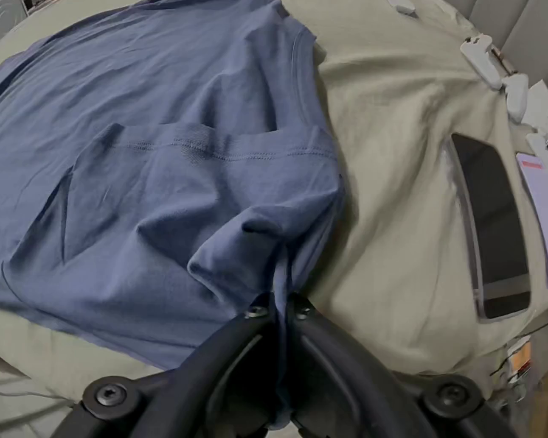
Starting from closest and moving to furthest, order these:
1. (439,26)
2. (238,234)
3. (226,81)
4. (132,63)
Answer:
1. (238,234)
2. (226,81)
3. (132,63)
4. (439,26)

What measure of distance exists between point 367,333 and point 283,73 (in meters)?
0.195

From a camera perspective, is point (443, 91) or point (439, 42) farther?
point (439, 42)

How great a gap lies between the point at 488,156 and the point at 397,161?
117 mm

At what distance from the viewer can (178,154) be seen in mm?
136

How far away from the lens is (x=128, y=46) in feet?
0.683

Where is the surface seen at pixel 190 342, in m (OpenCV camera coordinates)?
(-0.044, 0.065, 0.112)

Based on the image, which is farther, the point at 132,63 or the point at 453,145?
the point at 132,63

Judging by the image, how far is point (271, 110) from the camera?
0.524 ft

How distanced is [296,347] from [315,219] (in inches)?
2.61

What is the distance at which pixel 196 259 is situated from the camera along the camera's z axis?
0.359 feet

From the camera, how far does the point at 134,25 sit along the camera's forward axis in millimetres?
232

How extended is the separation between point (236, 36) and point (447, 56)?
1.024 ft

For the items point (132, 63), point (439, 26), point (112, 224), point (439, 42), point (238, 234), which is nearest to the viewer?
point (238, 234)

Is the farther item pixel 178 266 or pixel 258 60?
pixel 258 60

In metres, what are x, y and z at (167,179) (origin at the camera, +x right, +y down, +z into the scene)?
(-0.063, -0.022, 0.132)

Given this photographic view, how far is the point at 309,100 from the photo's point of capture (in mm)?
162

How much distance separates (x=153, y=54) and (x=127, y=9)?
0.203m

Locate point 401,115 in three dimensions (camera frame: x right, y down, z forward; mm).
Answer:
(113, -90, 180)

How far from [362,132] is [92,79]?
282 mm

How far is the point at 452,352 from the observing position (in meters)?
0.113

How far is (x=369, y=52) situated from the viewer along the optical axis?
0.217m

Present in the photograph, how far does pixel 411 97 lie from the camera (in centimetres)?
19.2
